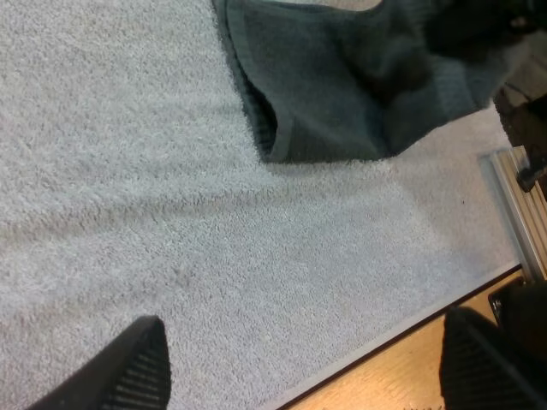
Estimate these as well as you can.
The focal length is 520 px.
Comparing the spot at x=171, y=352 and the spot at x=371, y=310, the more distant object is the spot at x=371, y=310.
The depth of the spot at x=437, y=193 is 51 cm.
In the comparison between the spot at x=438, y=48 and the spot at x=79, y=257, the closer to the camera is the spot at x=79, y=257.
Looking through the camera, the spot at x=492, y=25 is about 36 cm away.
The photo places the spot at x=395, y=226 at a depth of 46 cm.
